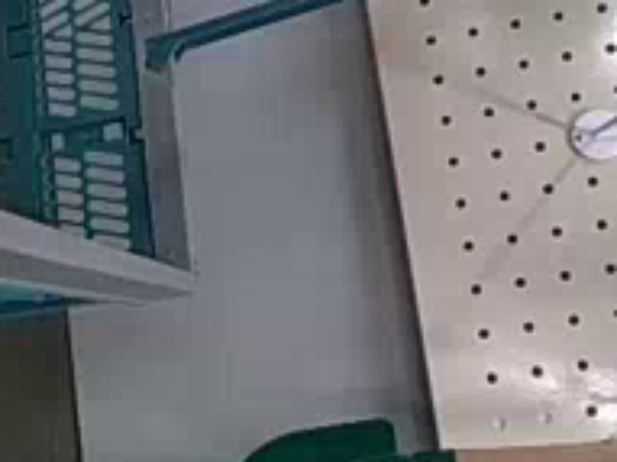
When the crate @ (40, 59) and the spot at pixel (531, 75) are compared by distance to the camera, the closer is the crate @ (40, 59).
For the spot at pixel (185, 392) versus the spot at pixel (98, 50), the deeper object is the spot at pixel (185, 392).
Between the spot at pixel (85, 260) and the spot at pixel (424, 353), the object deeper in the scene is the spot at pixel (424, 353).
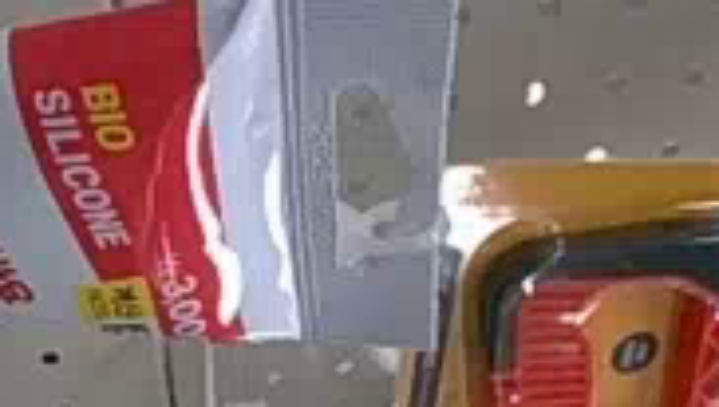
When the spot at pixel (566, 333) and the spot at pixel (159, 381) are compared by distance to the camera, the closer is the spot at pixel (566, 333).
